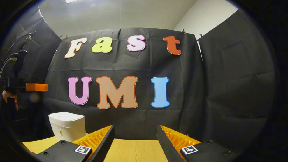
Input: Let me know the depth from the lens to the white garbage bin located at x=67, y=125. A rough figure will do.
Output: roughly 324 millimetres
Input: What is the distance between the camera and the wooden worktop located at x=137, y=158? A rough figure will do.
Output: roughly 376 millimetres
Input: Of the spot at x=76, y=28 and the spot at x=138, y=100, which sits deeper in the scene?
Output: the spot at x=76, y=28
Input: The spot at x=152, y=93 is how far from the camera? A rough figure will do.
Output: roughly 794 millimetres
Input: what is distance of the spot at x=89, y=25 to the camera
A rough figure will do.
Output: roughly 1749 millimetres
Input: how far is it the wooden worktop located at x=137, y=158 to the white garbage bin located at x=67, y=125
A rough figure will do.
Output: roughly 452 millimetres
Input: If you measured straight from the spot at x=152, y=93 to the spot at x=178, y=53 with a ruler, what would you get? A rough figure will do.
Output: roughly 547 millimetres
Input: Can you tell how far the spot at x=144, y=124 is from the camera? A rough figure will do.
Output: roughly 723 millimetres
